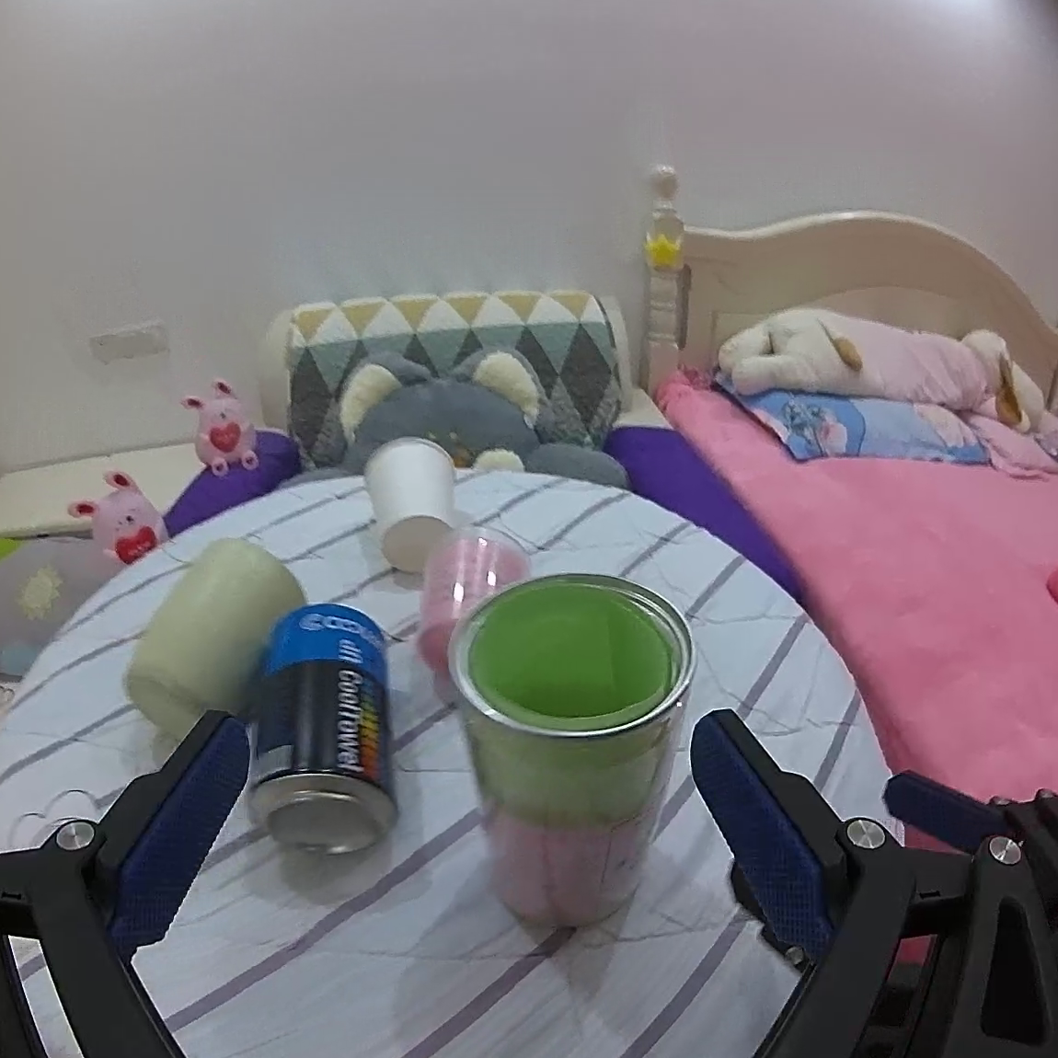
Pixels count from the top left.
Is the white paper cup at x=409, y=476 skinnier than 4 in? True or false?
true

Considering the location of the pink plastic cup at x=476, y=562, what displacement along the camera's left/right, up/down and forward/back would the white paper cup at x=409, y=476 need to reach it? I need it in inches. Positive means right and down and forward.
1.8, 2.4, -3.7

